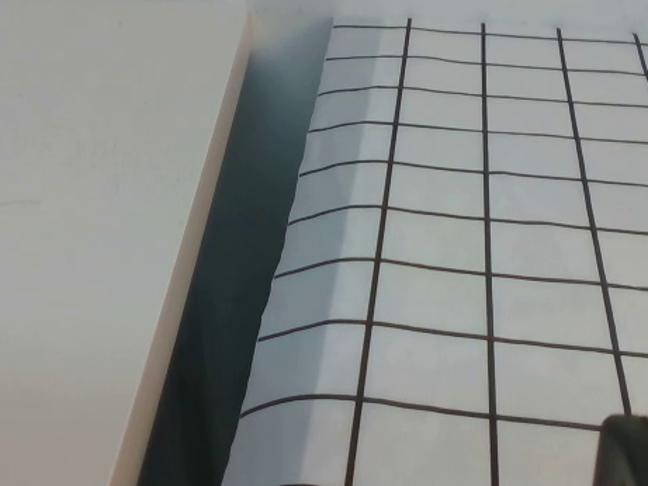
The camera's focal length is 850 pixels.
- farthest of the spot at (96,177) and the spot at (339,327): The spot at (96,177).
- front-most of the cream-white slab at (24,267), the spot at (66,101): The cream-white slab at (24,267).
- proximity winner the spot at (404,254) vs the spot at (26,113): The spot at (404,254).
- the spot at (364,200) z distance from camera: 0.461 m.
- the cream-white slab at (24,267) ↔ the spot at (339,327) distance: 0.147 m.
